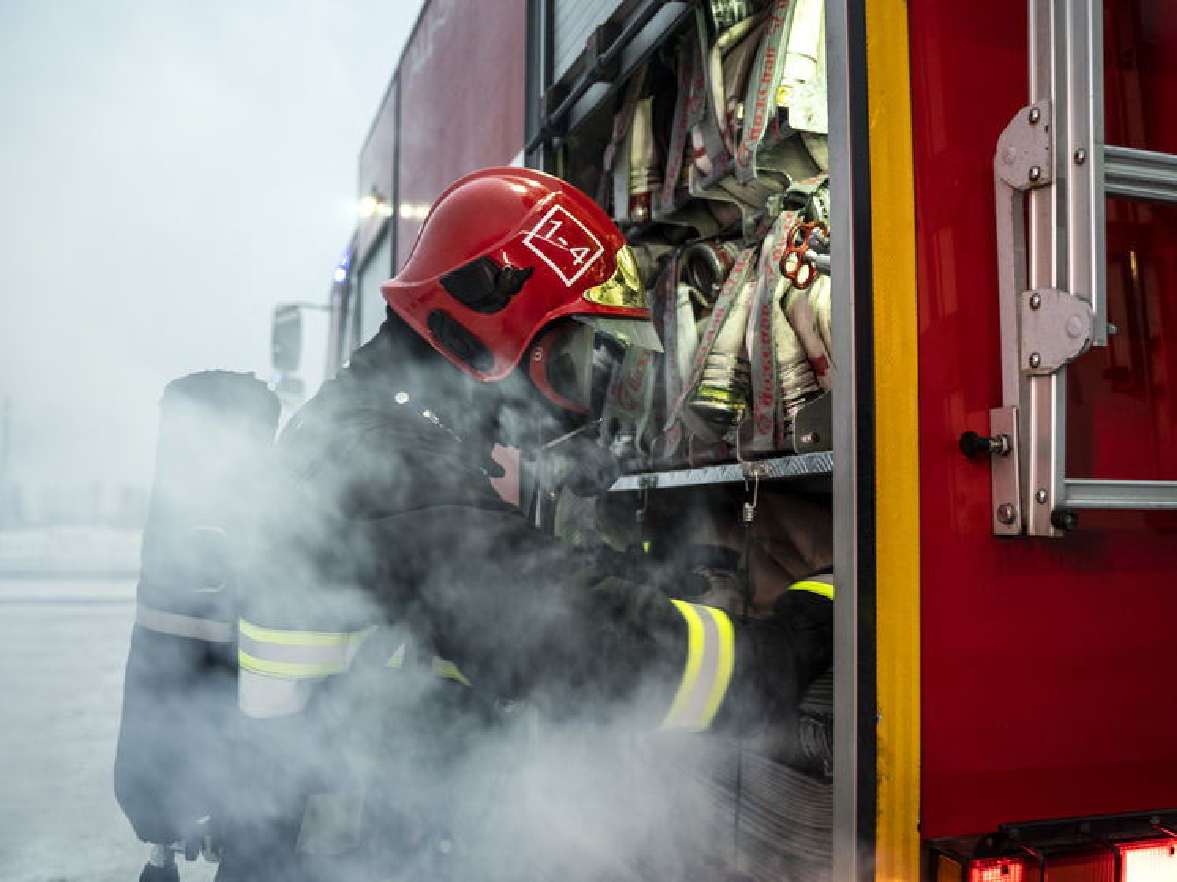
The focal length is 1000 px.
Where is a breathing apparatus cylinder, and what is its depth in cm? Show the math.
Location: (190, 608)
Endpoints: (161, 840), (218, 371)
Span in pixels = sqrt((218 - 161)^2 + (840 - 371)^2) = 472 px
Physical span ≈ 53.4 cm
Depth = focal length * physical span / span in pixels = 1000 * 53.4 / 472 = 113.1 cm
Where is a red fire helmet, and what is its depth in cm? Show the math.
Location: (516, 272)
Endpoints: (381, 287), (636, 269)
Span in pixels = sqrt((636 - 381)^2 + (287 - 269)^2) = 256 px
Physical span ≈ 29.4 cm
Depth = focal length * physical span / span in pixels = 1000 * 29.4 / 256 = 114.8 cm
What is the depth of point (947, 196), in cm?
74.8
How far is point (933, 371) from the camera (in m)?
0.731
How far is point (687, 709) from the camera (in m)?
0.848
